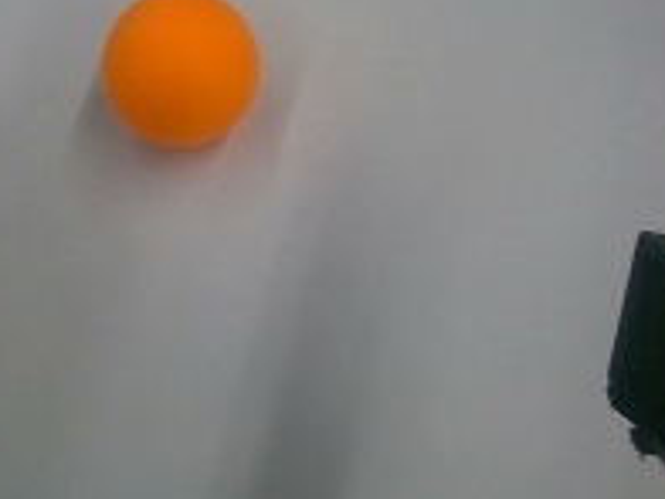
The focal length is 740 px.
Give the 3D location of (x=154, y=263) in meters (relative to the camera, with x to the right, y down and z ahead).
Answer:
(-0.049, 0.004, 0.199)

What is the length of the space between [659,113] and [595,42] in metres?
0.026

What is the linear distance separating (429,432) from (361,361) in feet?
0.075

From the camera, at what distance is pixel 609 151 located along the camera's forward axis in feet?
0.682

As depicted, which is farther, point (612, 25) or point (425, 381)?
point (612, 25)

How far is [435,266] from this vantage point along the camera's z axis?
7.83 inches

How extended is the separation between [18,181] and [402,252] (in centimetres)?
11.2

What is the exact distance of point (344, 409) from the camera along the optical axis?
0.189m

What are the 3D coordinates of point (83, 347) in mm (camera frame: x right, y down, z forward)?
(-67, 27, 192)

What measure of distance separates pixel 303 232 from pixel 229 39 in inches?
2.18

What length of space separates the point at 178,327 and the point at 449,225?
76mm

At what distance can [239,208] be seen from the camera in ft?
0.666

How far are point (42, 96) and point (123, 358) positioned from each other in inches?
3.38

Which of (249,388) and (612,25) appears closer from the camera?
(249,388)

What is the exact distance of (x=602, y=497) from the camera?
18.4 centimetres

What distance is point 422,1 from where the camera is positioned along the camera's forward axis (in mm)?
221

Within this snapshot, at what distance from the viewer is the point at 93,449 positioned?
0.185m

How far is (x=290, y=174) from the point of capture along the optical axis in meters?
0.206

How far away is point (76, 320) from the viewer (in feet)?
0.637

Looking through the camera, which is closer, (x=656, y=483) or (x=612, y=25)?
(x=656, y=483)

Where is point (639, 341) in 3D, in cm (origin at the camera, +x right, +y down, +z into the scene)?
(3.4, 1.0, 9.4)
